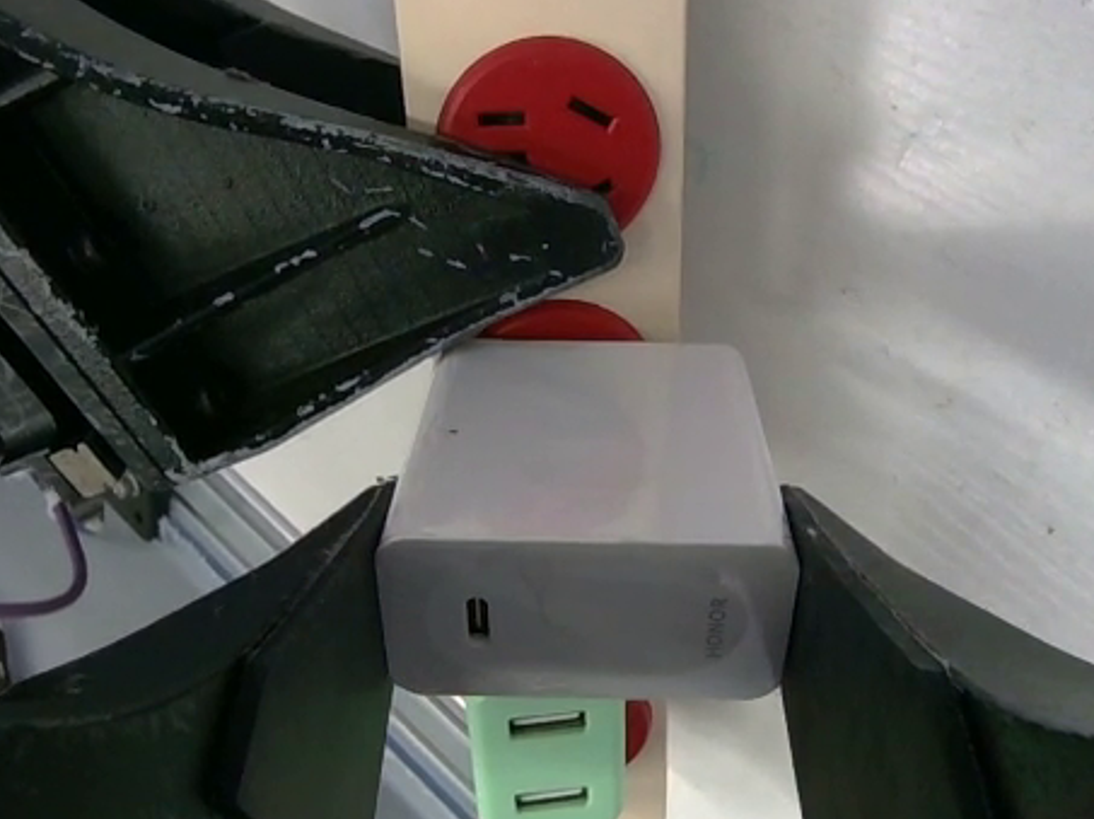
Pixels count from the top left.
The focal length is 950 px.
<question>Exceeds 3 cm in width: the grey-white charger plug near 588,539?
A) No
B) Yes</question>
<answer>B) Yes</answer>
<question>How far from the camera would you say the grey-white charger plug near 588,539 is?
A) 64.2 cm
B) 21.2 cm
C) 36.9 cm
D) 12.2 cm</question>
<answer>D) 12.2 cm</answer>
